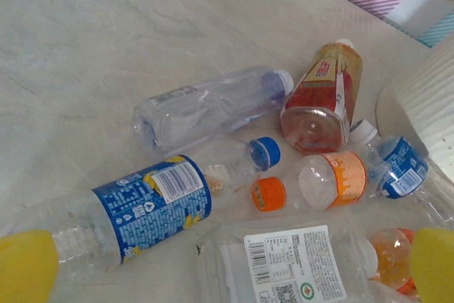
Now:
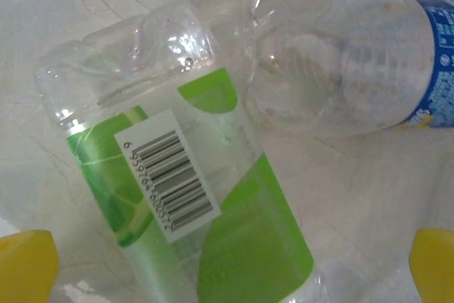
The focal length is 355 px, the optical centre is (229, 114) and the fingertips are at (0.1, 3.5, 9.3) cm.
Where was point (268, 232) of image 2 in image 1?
out of view
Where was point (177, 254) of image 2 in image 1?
out of view
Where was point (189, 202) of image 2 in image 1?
out of view
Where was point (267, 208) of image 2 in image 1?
out of view
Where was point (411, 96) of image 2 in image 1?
[113, 246]
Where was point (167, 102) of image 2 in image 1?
out of view
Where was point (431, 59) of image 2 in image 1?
[110, 224]
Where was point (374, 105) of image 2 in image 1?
[93, 263]
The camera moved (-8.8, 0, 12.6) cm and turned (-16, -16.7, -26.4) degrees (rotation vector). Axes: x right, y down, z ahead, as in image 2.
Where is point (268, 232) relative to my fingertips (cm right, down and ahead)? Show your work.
Same point in image 1: out of view, so can't triangulate
Estimated depth ≈ 10.6 cm
Right of the camera = (x − centre x) × depth / focal length = (268 − 229) × 10.6 / 355 = 1.2 cm
Down from the camera = (y − centre y) × depth / focal length = (232 − 114) × 10.6 / 355 = 3.5 cm
From the fingertips = (right, down, depth) − fingertips = (1.2, 3.5, 10.6) − (0.1, 3.5, 9.3) = (1.1, 0.0, 1.3) cm
Would closing now pinch that exact spot? maybe
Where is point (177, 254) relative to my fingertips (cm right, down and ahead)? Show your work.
Same point in image 1: out of view, so can't triangulate
Estimated depth ≈ 9.7 cm
Right of the camera = (x − centre x) × depth / focal length = (177 − 229) × 9.7 / 355 = -1.4 cm
Down from the camera = (y − centre y) × depth / focal length = (254 − 114) × 9.7 / 355 = 3.8 cm
From the fingertips = (right, down, depth) − fingertips = (-1.4, 3.8, 9.7) − (0.1, 3.5, 9.3) = (-1.5, 0.3, 0.4) cm
Would closing now pinch that exact spot? yes
